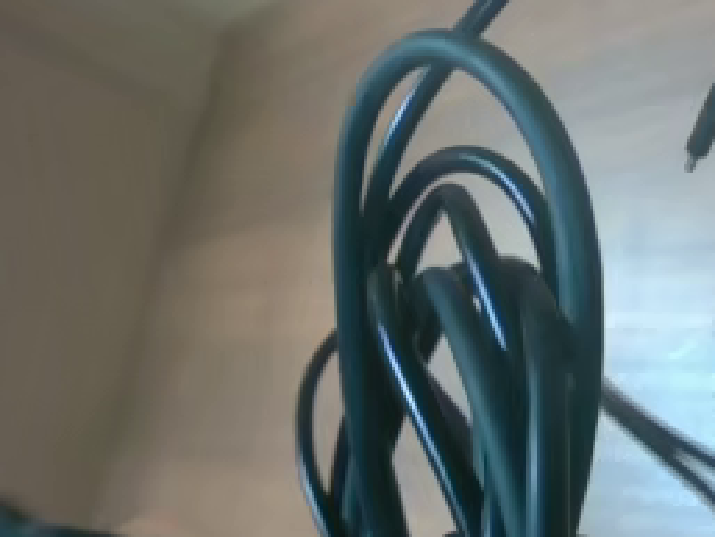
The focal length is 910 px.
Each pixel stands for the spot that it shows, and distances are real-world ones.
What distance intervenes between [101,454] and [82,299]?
16.3 centimetres

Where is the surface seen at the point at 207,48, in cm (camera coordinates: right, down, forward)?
(-16.5, -25.3, 107.7)

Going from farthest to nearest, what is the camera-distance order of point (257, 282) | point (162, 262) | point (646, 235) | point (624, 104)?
1. point (162, 262)
2. point (257, 282)
3. point (624, 104)
4. point (646, 235)

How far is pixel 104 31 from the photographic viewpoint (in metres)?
1.022

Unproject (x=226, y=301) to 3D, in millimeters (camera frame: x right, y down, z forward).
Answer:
(-119, 31, 902)

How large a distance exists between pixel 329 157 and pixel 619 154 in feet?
1.120

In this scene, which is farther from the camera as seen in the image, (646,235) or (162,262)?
(162,262)

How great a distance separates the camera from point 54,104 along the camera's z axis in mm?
995

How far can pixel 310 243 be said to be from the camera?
2.660 ft

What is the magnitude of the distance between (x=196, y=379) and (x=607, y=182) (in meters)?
0.493

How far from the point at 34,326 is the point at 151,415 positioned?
148 mm

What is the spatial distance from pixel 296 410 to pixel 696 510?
1.154 ft

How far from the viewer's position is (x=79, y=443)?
99.3cm

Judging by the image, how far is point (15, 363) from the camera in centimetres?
96.5

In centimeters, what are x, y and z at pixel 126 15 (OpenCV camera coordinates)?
(-24.3, -27.6, 103.4)

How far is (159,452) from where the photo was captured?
0.916m

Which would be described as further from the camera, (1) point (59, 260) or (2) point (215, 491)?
(1) point (59, 260)

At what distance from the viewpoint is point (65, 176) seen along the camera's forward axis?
0.998 m

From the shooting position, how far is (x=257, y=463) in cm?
77.0

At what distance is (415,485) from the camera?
60.6cm

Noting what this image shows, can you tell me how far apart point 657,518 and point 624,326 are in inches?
4.34

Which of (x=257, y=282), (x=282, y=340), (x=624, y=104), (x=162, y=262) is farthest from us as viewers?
(x=162, y=262)
